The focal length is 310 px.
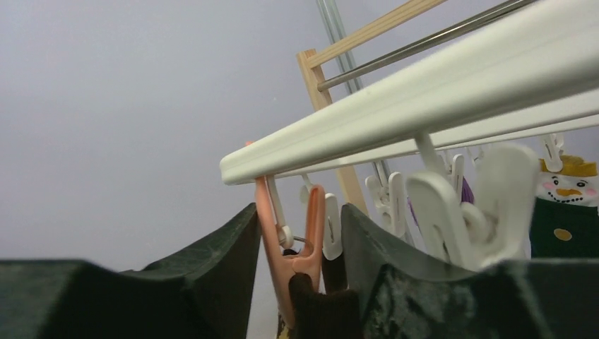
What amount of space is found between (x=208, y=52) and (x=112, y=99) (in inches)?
8.45

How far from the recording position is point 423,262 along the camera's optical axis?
0.076m

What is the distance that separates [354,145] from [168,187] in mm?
602

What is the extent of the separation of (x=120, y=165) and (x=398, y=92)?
63.2 cm

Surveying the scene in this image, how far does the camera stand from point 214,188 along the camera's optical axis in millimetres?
658

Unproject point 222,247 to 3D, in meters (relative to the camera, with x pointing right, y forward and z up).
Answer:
(-0.024, 0.089, -0.022)

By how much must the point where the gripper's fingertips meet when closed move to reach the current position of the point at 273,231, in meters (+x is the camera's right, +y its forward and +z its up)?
(-0.012, -0.013, -0.008)

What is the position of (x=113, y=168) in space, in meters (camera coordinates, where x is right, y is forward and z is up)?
(-0.363, 0.582, 0.009)

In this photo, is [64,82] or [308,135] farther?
[64,82]

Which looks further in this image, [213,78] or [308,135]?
[213,78]

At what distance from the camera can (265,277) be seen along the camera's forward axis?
2.338 feet

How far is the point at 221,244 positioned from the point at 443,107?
0.233 feet

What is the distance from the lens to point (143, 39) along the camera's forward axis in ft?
1.994

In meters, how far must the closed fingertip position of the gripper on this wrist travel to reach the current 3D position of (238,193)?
0.550

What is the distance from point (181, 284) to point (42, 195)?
0.653 metres

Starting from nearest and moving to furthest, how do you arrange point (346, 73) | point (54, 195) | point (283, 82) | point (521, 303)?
point (521, 303), point (346, 73), point (54, 195), point (283, 82)

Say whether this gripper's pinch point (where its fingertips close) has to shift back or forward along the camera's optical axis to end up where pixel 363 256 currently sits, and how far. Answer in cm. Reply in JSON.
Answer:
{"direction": "back", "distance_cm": 5.5}

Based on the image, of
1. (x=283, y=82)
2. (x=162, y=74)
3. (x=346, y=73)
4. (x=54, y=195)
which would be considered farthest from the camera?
(x=283, y=82)

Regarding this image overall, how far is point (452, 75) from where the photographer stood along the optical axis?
0.219 ft

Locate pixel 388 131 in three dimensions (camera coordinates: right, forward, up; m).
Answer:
(0.023, 0.081, 0.011)

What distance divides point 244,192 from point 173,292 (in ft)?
2.118

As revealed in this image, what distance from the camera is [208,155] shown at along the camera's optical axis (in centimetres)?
65.2

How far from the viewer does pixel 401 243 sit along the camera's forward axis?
0.094 metres

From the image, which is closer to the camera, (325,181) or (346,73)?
(346,73)

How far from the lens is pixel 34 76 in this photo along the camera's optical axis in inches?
21.24

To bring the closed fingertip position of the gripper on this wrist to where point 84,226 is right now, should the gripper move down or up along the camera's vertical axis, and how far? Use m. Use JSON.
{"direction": "down", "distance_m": 0.081}

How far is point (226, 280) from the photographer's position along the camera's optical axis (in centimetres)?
8.4
